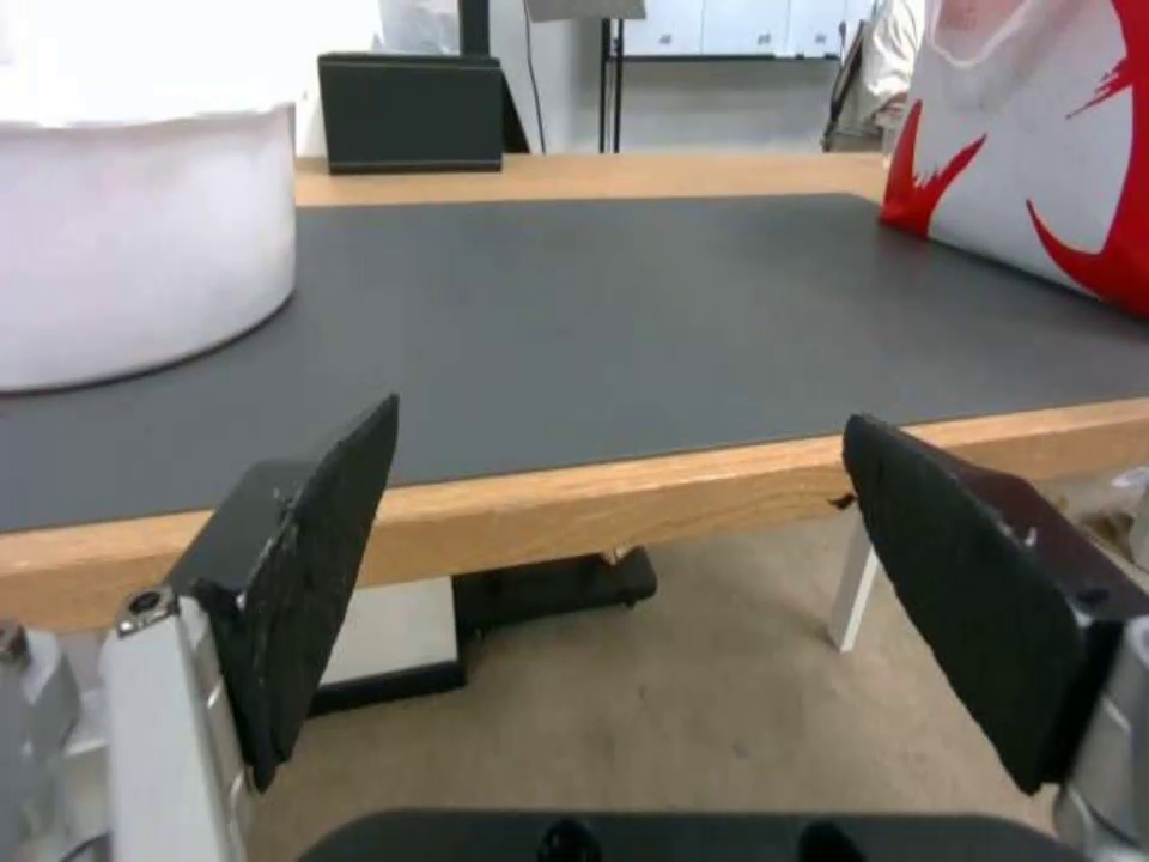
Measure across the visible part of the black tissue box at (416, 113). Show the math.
Actual size ≈ 20.4 cm
Endpoints: (323, 113), (502, 113)
Size in pixels = 502 − 323 = 179 px
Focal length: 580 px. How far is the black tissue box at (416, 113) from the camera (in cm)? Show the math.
Distance = focal length × actual size / size in pixels = 580 × 20.4 / 179 = 66.1 cm
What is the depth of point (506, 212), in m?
0.564
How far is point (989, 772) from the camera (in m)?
1.072
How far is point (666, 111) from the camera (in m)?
3.063
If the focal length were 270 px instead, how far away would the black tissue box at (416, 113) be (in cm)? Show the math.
Distance = focal length × actual size / size in pixels = 270 × 20.4 / 179 = 30.8 cm
